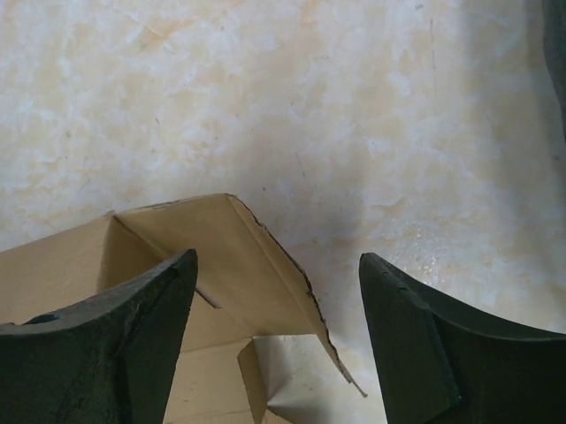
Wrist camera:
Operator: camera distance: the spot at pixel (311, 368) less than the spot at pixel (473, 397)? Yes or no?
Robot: No
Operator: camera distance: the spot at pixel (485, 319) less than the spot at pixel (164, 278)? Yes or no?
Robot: Yes
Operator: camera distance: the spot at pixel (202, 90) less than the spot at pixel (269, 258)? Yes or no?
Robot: No
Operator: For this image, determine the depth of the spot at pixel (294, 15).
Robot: 0.321 meters or so.
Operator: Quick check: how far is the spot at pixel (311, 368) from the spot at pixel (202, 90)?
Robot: My estimate is 0.276 meters.
